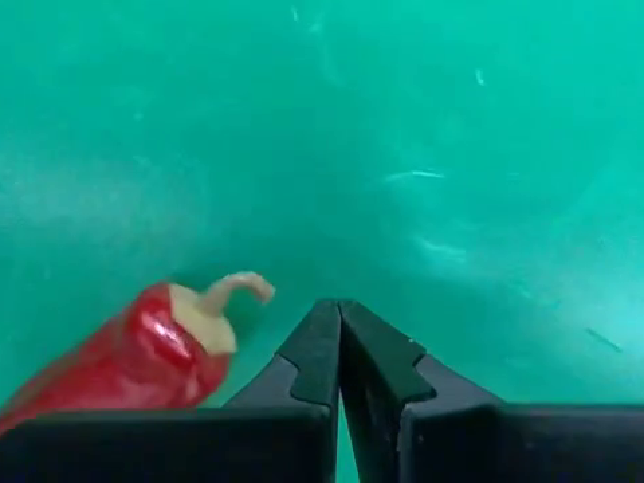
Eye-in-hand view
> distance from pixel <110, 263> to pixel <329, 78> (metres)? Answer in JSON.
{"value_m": 0.095}
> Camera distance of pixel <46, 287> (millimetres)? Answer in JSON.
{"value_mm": 147}
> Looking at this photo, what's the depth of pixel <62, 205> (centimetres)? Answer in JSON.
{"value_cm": 14.4}
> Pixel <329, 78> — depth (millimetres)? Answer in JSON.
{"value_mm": 138}
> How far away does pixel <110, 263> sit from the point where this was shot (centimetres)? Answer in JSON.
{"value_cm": 14.5}
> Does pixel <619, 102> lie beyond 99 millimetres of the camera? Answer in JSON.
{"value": true}
